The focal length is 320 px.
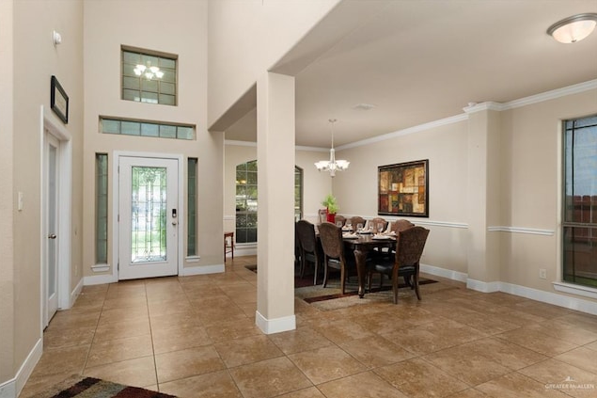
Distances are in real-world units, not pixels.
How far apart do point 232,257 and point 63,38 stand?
15.6 ft

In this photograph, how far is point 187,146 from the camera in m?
5.60

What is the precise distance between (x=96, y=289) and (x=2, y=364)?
2.89 meters

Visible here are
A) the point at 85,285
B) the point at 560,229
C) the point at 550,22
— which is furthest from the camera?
the point at 85,285

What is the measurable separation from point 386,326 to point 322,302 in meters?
0.98

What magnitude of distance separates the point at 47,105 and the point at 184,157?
2.66 metres

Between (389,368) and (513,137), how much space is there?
12.6 feet

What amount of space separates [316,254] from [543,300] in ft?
10.0

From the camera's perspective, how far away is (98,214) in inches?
201

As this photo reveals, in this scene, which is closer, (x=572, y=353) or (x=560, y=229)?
(x=572, y=353)

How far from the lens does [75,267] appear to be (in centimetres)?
434

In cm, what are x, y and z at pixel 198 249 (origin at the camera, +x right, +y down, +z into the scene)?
(-175, 89, 570)

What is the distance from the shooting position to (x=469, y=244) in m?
4.93

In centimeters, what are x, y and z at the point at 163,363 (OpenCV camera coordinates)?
(-106, 128, 253)

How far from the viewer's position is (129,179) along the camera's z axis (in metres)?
5.20

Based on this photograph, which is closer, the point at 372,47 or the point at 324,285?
the point at 372,47

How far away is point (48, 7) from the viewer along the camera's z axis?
9.65 feet

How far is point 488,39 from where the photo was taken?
282 cm

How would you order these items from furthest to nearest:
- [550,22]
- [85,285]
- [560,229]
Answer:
[85,285]
[560,229]
[550,22]

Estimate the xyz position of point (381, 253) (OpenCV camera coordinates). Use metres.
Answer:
(1.31, 0.86, 5.13)

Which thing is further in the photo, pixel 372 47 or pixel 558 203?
pixel 558 203

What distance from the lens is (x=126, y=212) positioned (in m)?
5.19

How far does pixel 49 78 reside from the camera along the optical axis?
117 inches
